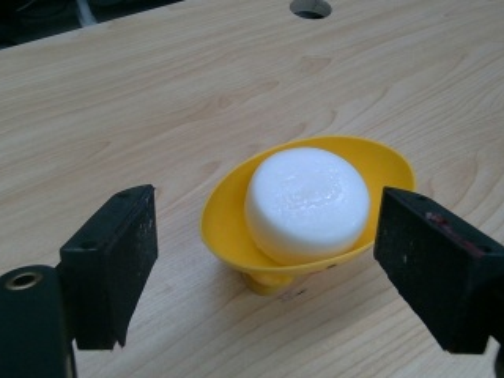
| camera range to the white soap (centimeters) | 17.5 |
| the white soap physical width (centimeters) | 6.5 |
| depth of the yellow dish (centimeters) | 20.5 |
